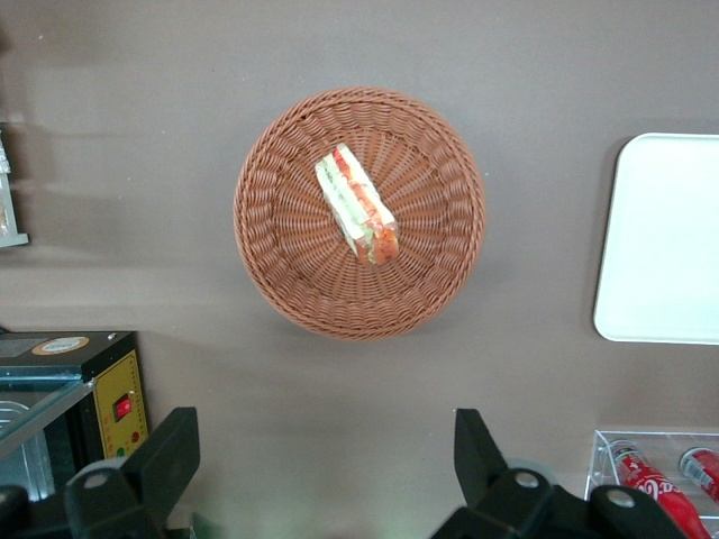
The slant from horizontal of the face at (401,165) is 2 deg.
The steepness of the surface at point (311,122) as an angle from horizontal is 59 deg.
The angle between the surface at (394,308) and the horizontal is 53 deg.
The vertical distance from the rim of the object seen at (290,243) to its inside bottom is 4.9 centimetres.
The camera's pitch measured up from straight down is 11 deg.
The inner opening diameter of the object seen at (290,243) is 27.4 centimetres.
